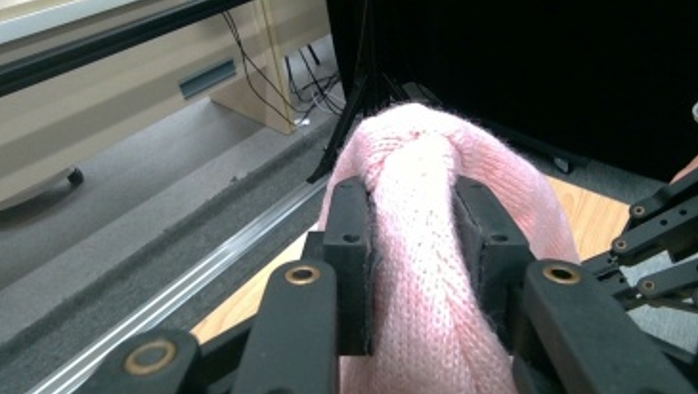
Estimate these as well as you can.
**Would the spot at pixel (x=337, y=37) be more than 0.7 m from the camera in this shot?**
yes

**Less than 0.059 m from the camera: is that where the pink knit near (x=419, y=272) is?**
no

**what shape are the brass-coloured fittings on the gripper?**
round, like little rings

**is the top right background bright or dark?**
very dark, almost black

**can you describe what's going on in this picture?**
a black robot gripper is pinching a piece of soft pink knitted fabric above a light wooden surface. behind it there's a grey floor, a pale desk with loose cables by it, and a black curtain or backdrop. part of another black mechanical arm shows at the right edge.

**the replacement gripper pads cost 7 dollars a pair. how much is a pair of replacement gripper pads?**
7 dollars

